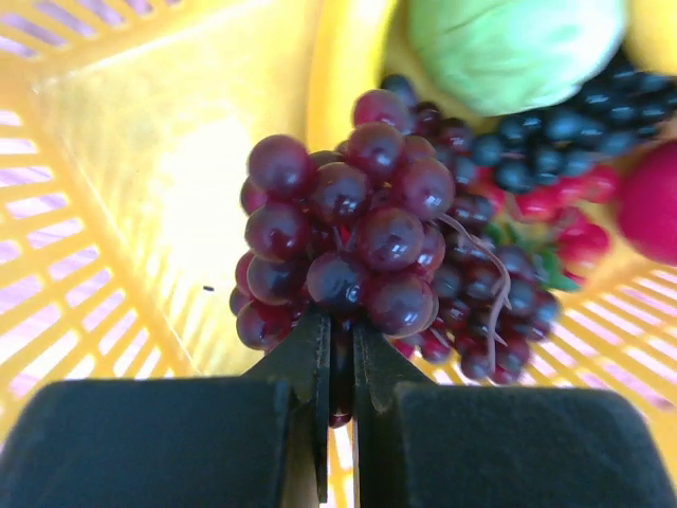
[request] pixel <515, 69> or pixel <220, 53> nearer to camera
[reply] pixel <515, 69>
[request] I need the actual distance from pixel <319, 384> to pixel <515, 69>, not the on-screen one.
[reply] 6.5 inches
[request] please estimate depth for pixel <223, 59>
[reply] 8.7 inches
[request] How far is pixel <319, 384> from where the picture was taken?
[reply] 3.2 inches
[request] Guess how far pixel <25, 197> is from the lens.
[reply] 7.3 inches
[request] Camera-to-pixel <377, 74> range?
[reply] 8.0 inches
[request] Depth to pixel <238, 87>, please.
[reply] 8.9 inches
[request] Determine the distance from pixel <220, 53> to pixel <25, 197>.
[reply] 4.7 inches
